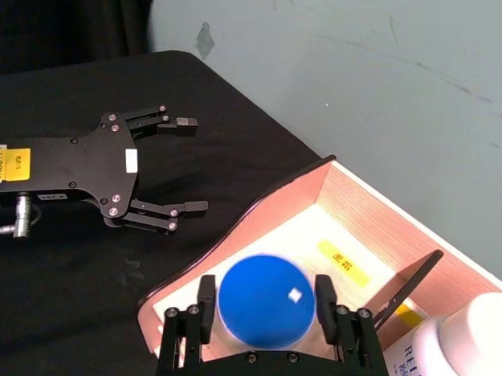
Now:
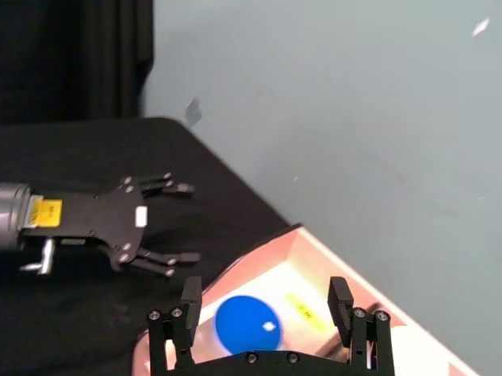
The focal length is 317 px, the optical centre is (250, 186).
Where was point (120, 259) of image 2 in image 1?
[110, 213]
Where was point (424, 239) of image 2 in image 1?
[495, 166]
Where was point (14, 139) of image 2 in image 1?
[11, 89]
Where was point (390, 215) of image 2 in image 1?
[448, 138]
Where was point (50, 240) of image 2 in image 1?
[22, 197]
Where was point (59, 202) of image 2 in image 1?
[28, 150]
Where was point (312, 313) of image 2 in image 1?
[351, 263]
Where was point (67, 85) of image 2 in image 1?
[64, 25]
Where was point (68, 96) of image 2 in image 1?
[69, 38]
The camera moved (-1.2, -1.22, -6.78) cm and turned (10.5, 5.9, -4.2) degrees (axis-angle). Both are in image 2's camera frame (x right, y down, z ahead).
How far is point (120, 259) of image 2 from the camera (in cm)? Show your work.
Same point in image 1: (110, 213)
Lens distortion: small
Without the rotation = (110, 213) rotated by (-10.5, -5.9, 4.2) degrees = (60, 264)
Disparity in x = 60 − 120 = -60 px
Pixels from centre = 60 − 250 = -190 px
Depth = (focal length × move right − pixels from centre × move ahead) ÷ disparity = (317 × (-1.2) − (-190) × (-6.78)) ÷ (-60) = (-380.4 − 1288.2) ÷ (-60) = -1668.6 ÷ (-60) = 27.8 cm
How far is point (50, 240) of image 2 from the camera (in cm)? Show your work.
Same point in image 1: (22, 197)
Lens distortion: small
Without the rotation = (22, 197) rotated by (-10.5, -5.9, 4.2) degrees = (-39, 240)
Disparity in x = -39 − 50 = -89 px
Pixels from centre = -39 − 250 = -289 px
Depth = (focal length × move right − pixels from centre × move ahead) ÷ disparity = (317 × (-1.2) − (-289) × (-6.78)) ÷ (-89) = (-380.4 − 1959.42) ÷ (-89) = -2339.82 ÷ (-89) = 26.3 cm
